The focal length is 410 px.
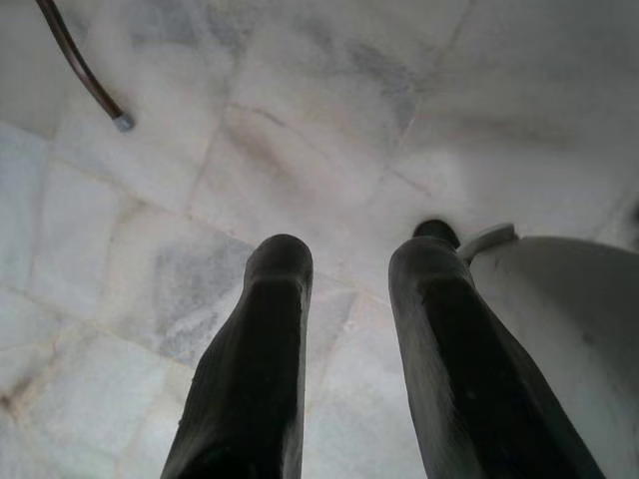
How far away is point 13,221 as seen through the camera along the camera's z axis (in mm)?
701

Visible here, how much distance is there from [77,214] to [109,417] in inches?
14.29

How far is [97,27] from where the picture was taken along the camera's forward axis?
641mm

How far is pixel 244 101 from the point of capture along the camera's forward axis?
0.62 meters

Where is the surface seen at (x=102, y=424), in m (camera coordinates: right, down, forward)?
(-0.395, 0.332, 0.721)

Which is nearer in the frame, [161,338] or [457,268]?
[457,268]

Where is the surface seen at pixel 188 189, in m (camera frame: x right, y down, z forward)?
(-0.215, -0.079, 0.645)

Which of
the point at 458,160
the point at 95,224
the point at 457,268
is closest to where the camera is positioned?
the point at 457,268

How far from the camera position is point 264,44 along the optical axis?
609mm

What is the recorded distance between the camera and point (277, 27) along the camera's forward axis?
608 millimetres

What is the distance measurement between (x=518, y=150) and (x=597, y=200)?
12.8cm

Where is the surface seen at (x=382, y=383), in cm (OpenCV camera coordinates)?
(9.3, 22.8, 63.8)

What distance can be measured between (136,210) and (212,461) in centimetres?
66.9

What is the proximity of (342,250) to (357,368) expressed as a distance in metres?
0.19

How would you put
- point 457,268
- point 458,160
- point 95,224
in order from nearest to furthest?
point 457,268 → point 458,160 → point 95,224

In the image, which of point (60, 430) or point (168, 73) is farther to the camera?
point (60, 430)

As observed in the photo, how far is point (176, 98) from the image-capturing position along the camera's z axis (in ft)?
2.08

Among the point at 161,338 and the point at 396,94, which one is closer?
the point at 396,94

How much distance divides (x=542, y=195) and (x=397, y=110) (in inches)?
9.32

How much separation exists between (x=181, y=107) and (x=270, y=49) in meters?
0.16

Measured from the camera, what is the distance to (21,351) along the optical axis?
72.8 centimetres

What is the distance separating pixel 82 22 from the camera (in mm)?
645

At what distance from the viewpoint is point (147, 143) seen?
0.65 meters
